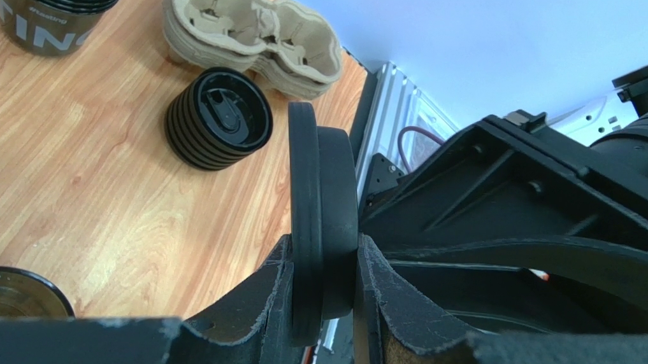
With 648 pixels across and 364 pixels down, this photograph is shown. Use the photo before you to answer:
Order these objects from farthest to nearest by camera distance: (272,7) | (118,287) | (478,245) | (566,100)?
(566,100), (272,7), (118,287), (478,245)

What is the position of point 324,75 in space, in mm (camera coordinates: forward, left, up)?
(518, 0, 132)

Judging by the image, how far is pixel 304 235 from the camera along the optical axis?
0.367 ft

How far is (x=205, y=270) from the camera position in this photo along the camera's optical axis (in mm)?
415

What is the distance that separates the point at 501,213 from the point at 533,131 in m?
0.041

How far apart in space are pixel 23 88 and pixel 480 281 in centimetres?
39.8

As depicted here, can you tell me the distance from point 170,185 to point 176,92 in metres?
0.109

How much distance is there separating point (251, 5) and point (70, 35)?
0.196 metres

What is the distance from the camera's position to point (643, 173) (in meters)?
0.163

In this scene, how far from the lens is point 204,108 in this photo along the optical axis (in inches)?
15.33

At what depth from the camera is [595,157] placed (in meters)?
0.160

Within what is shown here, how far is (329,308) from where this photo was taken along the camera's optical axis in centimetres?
12.2

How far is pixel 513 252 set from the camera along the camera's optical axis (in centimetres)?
14.5

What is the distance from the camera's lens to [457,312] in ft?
0.584

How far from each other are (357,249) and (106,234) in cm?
32.1

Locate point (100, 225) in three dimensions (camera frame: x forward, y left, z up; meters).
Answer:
(0.366, 0.198, -0.039)

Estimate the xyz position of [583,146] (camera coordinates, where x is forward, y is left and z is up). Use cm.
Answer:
(16.6, -10.5, 1.4)

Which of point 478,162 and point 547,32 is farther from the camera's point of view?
point 547,32

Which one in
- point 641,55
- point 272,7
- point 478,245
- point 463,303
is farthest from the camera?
point 641,55

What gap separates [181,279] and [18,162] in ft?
0.554

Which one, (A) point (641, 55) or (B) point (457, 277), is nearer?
(B) point (457, 277)

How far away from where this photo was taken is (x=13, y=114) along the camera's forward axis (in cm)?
35.0

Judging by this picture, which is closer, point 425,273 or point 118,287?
point 425,273
